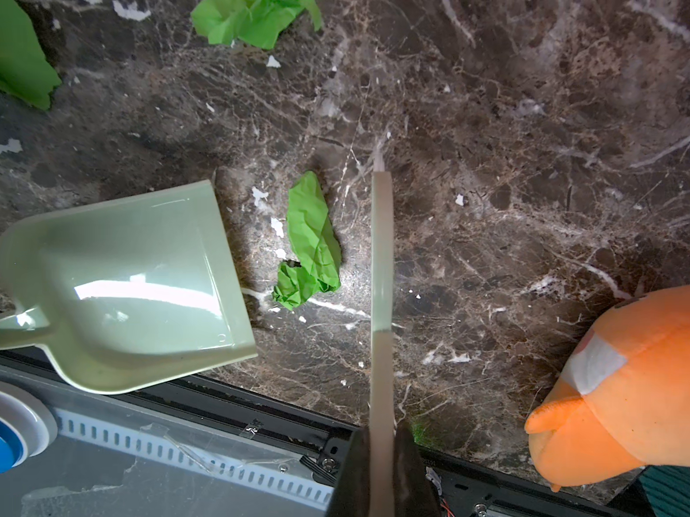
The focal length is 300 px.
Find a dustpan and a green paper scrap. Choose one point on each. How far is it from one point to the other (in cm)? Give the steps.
Dustpan: pixel (117, 275), depth ≈ 20.8 cm
Green paper scrap: pixel (253, 21), depth ≈ 16.8 cm
Difference across the image ≈ 17.5 cm
Depth difference = 20.8 - 16.8 = 4.0 cm
Total distance = sqrt(difference across the image^2 + depth difference^2) = sqrt(17.5^2 + 4.0^2) = 18.0 cm
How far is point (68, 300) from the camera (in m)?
0.206
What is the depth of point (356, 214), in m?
0.224
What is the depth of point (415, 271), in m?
0.240
